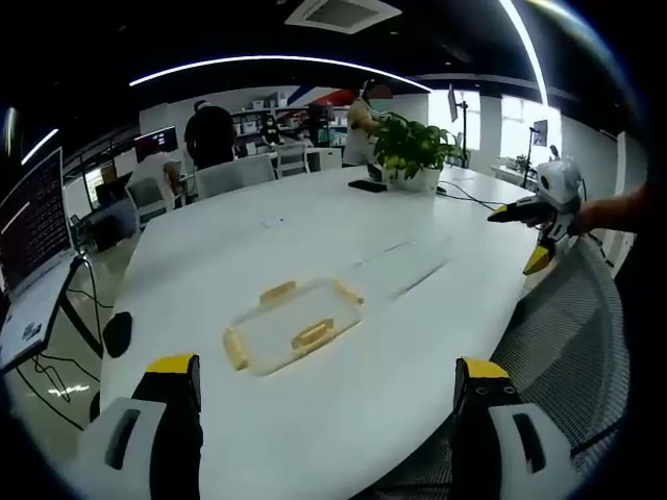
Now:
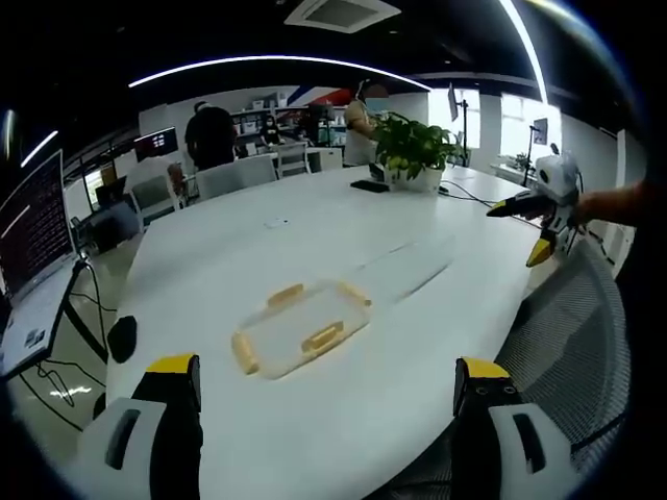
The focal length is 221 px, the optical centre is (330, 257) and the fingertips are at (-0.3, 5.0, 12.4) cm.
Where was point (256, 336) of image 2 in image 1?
[247, 332]
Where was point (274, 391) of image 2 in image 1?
[267, 388]
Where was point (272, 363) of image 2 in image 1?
[263, 359]
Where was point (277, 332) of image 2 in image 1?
[269, 329]
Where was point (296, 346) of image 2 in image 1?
[287, 343]
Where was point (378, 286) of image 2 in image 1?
[372, 284]
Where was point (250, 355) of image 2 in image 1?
[241, 351]
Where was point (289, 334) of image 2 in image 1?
[279, 331]
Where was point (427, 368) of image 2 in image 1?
[421, 366]
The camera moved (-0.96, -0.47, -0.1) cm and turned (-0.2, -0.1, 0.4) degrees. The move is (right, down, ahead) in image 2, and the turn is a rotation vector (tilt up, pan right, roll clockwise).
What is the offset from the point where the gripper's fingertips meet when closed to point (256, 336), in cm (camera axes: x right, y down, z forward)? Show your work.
In image 1: (247, 332)
Lens distortion: small
Corrected for the turn = (247, 332) rotated by (0.2, 0.1, -0.4) degrees = (248, 332)
Shift in x = 248 - 256 = -8 px, too small to triangulate
Estimated depth ≈ 28.0 cm
Right of the camera ≈ -10.3 cm
Down from the camera ≈ 10.9 cm
Offset = (right, down, depth) - fingertips = (-10.3, 10.9, 28.0) - (-0.3, 5.0, 12.4) = (-10.0, 5.9, 15.6) cm
Would the fingertips close on that exact spot? no
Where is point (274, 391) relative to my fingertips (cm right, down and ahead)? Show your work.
In image 1: (267, 388)
Lens distortion: too large to triangulate
Estimated depth ≈ 21.2 cm
Right of the camera ≈ -6.3 cm
Down from the camera ≈ 15.1 cm
Offset = (right, down, depth) - fingertips = (-6.3, 15.1, 21.2) - (-0.3, 5.0, 12.4) = (-6.0, 10.1, 8.8) cm
Would the fingertips close on that exact spot? no
